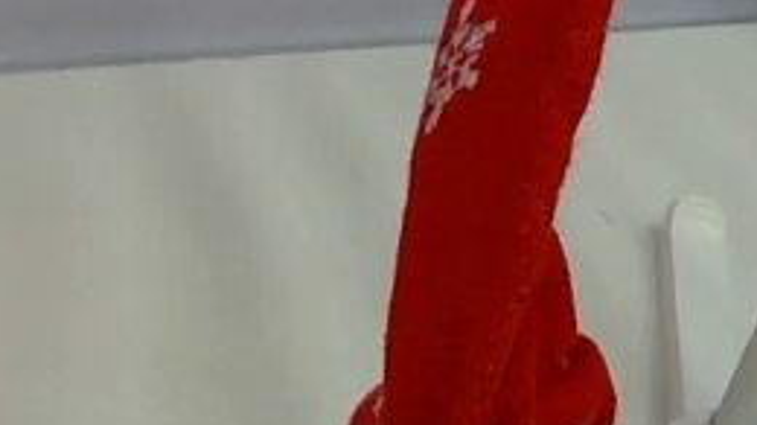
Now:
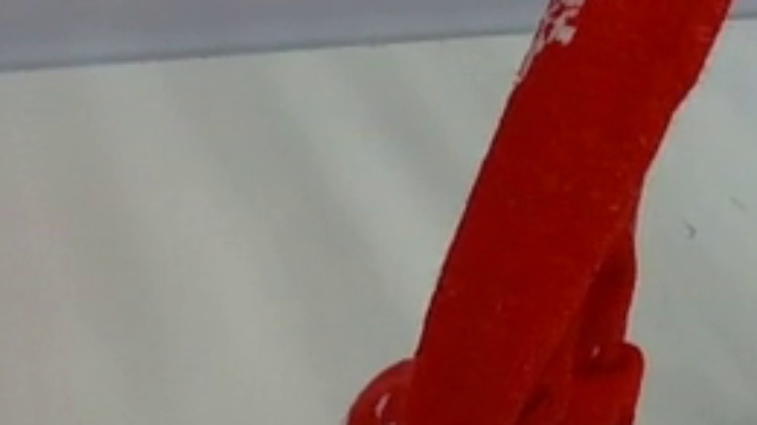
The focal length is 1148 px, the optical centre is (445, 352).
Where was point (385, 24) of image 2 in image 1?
[252, 35]
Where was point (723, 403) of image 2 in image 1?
hidden
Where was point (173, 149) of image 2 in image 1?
[26, 165]
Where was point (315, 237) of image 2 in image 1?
[176, 256]
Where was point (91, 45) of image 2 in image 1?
out of view
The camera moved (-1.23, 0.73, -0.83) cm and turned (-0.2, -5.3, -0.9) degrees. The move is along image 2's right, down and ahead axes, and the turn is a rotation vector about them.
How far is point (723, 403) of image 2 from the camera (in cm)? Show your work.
In image 1: hidden, so can't triangulate
Estimated depth ≈ 50.4 cm
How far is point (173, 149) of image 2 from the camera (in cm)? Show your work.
In image 1: (26, 165)
Lens distortion: small
With the camera's turn undone = (26, 165) rotated by (0.2, 5.3, 0.9) degrees = (145, 161)
Disparity in x = 145 − 173 = -28 px
Pixels from centre = 145 − 445 = -300 px
Depth = (focal length × move right − pixels from centre × move ahead) ÷ disparity = (1148 × (-1.23) − (-300) × (-0.83)) ÷ (-28) = (-1412.04 − 249) ÷ (-28) = -1661.04 ÷ (-28) = 59.3 cm
